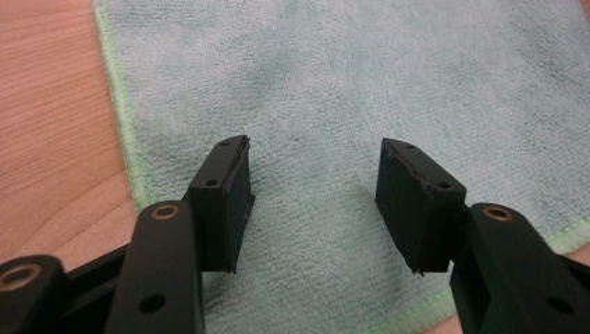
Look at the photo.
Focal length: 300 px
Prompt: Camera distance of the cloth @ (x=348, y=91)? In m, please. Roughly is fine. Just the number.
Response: 0.13

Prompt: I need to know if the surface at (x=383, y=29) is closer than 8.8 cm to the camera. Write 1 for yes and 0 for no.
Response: 0

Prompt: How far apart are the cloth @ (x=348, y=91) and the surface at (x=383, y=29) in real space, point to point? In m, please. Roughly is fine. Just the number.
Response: 0.05

